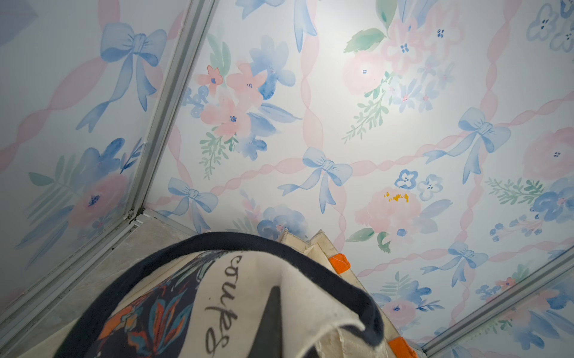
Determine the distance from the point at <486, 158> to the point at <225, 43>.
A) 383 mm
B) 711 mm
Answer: B
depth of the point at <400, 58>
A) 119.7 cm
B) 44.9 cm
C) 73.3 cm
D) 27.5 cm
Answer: B
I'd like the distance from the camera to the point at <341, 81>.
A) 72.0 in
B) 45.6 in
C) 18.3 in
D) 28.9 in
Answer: C
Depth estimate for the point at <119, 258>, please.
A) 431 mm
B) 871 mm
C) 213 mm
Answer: A
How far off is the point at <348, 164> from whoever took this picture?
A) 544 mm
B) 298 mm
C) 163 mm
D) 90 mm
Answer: A
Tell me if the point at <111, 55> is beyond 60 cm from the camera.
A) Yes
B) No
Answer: B
